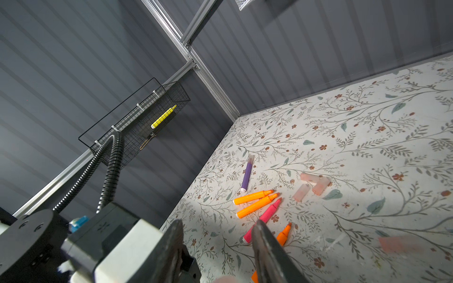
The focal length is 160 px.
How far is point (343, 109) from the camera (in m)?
0.428
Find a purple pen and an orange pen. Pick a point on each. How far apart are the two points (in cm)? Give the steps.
Purple pen: at (244, 186), depth: about 46.5 cm
Orange pen: at (268, 198), depth: about 37.8 cm
Difference in the image plane: about 4.2 cm
Depth difference = 46.5 - 37.8 = 8.7 cm
Total distance = sqrt(difference in the image plane^2 + depth difference^2) = sqrt(4.2^2 + 8.7^2) = 9.7 cm
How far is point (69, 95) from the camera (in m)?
0.559
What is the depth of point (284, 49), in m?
0.560
